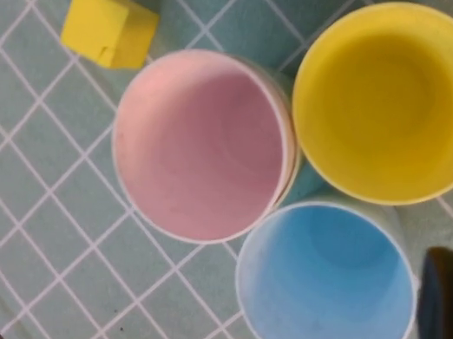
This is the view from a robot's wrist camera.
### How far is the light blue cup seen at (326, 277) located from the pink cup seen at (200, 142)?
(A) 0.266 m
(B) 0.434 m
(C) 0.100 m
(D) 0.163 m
(C) 0.100 m

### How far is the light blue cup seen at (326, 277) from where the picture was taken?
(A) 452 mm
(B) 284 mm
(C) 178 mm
(B) 284 mm

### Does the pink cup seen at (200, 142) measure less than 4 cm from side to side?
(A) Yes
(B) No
(B) No

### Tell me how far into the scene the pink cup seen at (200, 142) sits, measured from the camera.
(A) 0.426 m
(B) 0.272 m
(B) 0.272 m

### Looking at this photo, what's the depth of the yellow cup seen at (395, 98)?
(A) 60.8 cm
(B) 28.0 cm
(B) 28.0 cm

